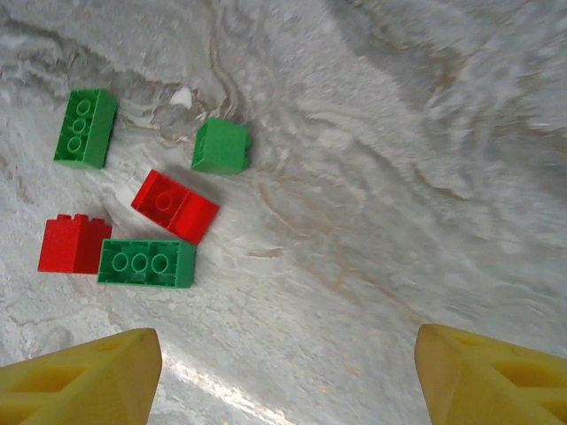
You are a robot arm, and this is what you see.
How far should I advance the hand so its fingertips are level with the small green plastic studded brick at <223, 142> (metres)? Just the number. 0.166
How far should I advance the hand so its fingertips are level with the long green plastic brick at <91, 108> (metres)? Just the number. 0.221
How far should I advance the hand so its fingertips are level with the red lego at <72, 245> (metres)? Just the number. 0.141
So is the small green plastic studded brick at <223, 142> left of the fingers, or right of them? left
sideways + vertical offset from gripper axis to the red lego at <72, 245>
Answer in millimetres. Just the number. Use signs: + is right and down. [-151, 53]
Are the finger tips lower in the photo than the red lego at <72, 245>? yes
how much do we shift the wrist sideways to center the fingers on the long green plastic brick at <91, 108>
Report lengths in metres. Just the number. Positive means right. -0.158
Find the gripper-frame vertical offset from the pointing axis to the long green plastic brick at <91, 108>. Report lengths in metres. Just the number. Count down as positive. -0.030
